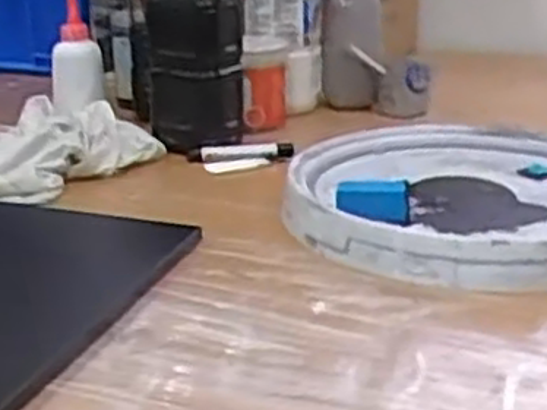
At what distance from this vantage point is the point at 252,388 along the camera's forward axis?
579mm

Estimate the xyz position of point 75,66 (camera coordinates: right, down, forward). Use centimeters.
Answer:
(-23.0, -16.1, 113.7)

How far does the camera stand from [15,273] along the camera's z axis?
90.8cm

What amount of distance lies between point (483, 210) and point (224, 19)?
0.353 metres

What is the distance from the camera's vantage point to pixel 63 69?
3.694 ft

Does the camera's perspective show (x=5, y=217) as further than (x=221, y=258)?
Yes

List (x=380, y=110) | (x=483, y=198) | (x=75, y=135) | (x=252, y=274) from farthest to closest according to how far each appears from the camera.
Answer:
(x=380, y=110) > (x=75, y=135) > (x=483, y=198) > (x=252, y=274)

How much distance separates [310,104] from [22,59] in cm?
48.5

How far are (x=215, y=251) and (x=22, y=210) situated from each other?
205mm

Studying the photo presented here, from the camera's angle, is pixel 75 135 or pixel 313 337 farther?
pixel 75 135

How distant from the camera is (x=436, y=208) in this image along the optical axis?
825mm

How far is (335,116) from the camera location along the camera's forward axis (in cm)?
121.3

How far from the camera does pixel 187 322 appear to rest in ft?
2.146

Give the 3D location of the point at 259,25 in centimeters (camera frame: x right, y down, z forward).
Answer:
(-1.8, -21.3, 119.4)

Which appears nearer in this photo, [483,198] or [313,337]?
[313,337]

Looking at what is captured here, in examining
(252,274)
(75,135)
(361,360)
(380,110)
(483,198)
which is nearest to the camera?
(361,360)

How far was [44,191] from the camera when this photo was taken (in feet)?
2.976

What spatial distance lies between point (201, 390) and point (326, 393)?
0.074 meters

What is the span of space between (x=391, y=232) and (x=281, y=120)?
17.89 inches

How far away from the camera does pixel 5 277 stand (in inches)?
35.88

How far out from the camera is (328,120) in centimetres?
121.2

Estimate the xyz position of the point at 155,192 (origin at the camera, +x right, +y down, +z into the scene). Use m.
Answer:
(-0.111, -0.012, 0.927)

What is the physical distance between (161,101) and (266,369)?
0.498m
